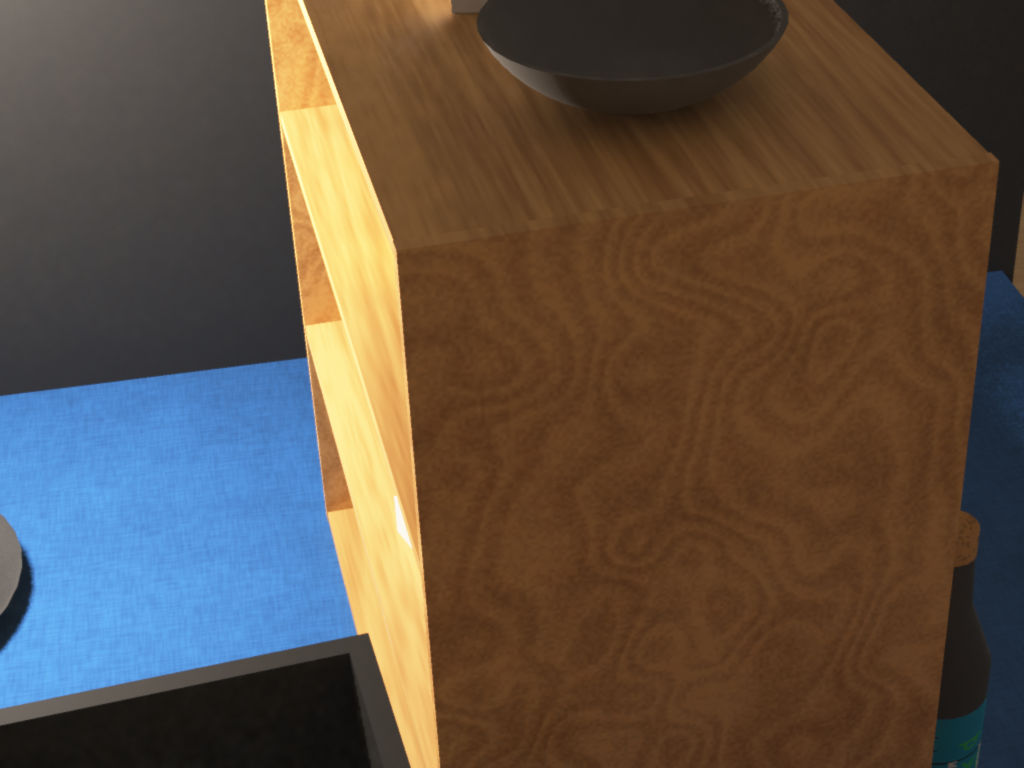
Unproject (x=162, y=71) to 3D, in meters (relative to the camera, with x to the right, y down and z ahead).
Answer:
(-0.274, -0.245, 1.475)

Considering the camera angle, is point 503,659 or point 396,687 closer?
point 503,659

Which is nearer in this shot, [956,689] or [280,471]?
[956,689]

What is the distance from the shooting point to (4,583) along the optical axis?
1.361 metres

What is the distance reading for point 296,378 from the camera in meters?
1.611

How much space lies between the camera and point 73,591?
4.534 feet

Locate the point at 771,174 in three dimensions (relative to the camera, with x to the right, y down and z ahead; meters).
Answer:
(0.108, -0.087, 0.787)

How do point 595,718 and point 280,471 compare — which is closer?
point 595,718

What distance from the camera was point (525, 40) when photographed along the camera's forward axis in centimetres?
87.9

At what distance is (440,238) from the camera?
0.751 meters

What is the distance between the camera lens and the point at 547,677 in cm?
88.4

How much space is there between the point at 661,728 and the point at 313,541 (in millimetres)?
550

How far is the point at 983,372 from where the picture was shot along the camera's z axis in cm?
157.5

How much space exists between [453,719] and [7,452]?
76.2cm

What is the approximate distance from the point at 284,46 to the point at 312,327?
213 mm

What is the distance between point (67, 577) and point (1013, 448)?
0.735m

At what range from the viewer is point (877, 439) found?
0.853 m
